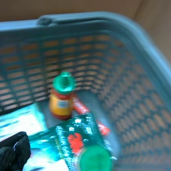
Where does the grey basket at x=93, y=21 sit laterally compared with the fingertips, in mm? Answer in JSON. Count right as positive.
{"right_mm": -18}
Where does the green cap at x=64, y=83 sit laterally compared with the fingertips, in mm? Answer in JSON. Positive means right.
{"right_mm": -84}
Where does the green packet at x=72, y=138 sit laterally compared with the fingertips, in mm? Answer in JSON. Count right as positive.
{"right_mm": -79}
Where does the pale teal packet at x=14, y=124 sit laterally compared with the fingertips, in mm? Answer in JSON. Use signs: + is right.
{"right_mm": -214}
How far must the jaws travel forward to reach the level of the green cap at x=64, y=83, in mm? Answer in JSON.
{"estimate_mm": 228}
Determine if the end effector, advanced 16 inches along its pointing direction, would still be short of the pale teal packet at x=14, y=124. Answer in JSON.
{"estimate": false}
